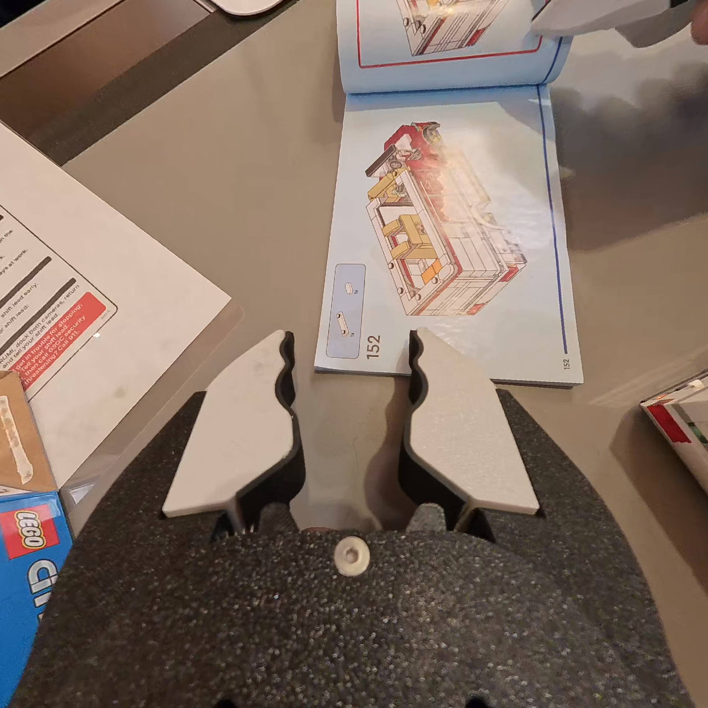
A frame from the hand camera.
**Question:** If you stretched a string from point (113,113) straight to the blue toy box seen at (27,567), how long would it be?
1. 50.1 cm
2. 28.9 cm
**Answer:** 2.

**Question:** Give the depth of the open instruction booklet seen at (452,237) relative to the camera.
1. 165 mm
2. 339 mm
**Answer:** 1.

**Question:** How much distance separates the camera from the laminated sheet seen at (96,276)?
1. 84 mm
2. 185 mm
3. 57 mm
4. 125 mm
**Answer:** 2.

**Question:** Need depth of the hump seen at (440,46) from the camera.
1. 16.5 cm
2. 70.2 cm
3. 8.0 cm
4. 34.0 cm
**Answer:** 1.

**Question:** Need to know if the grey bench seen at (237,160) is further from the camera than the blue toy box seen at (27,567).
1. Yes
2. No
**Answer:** 1.

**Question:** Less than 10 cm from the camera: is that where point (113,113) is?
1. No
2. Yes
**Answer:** 1.

